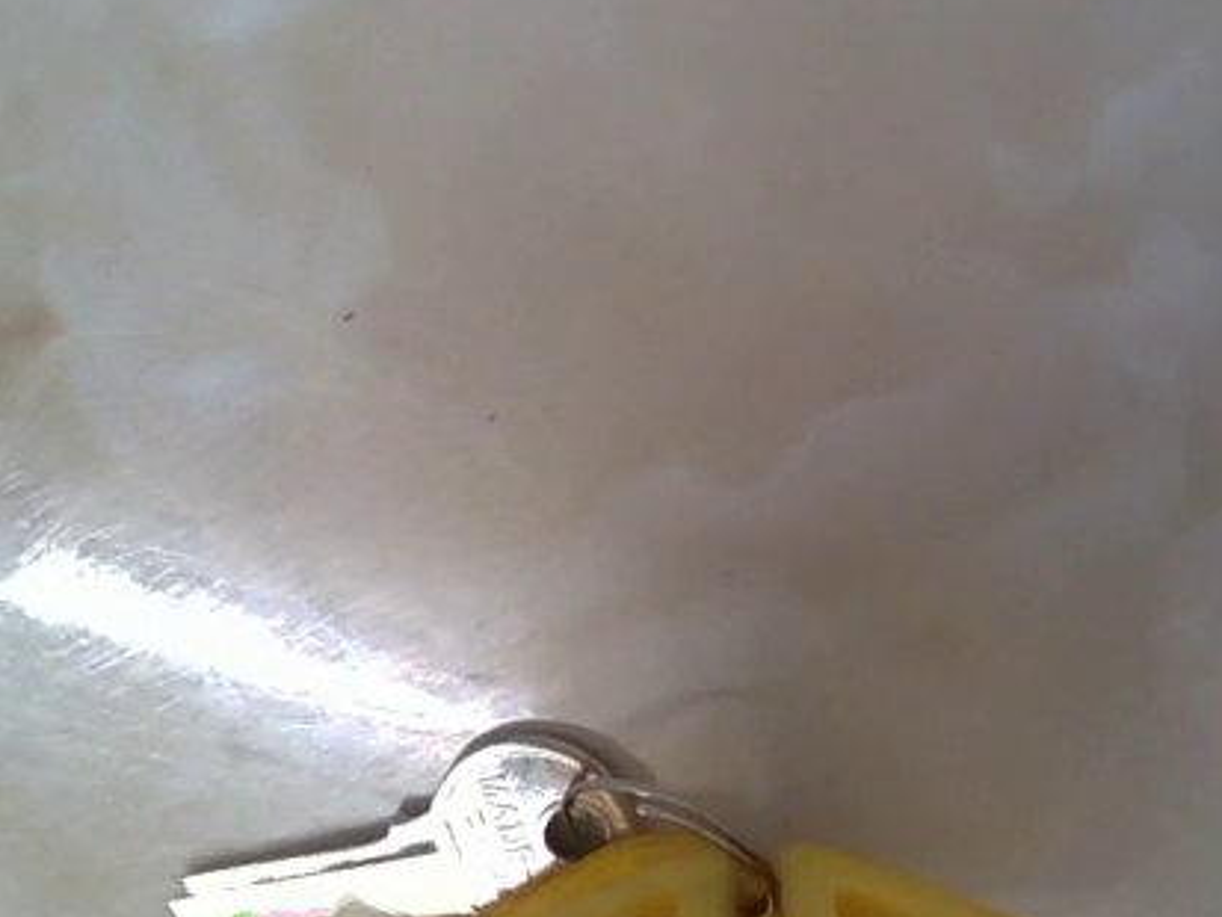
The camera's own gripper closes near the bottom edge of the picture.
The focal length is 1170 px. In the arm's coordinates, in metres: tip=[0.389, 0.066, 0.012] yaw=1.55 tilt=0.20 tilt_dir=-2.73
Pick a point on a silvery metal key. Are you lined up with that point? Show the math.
Silvery metal key: at (495, 826)
Spot straight below the gripper: (765, 877)
Offset right in the picture ≈ -0.022 m
Offset up in the picture ≈ 0.005 m
Picture right, in the arm's axes = (cos(yaw), sin(yaw)) = (cos(1.55), sin(1.55)) = (0.021, 1.000)
Picture up, in the arm's axes = (-sin(yaw), cos(yaw)) = (-1.000, 0.021)
Move = offset right × picture right + offset up × picture up = -0.022 × (0.021, 1.000) + 0.005 × (-1.000, 0.021) = (-0.005, -0.022) m
Target = tip + move = (0.389, 0.066) + (-0.005, -0.022) = (0.384, 0.044) m
Length of the move = √((-0.005)² + (-0.022)²) = 0.023 m
Lined up (within 0.02 m)? 0.023 ≥ 0.02, so no
